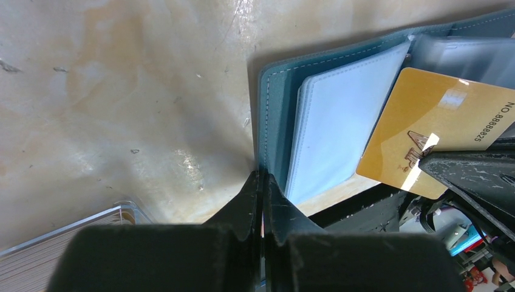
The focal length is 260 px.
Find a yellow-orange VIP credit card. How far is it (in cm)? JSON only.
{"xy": [447, 114], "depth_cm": 13.1}
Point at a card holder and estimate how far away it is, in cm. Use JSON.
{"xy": [344, 93], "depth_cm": 11.7}
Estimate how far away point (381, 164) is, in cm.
16.7
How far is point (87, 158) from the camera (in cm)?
9.9
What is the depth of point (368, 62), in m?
0.111
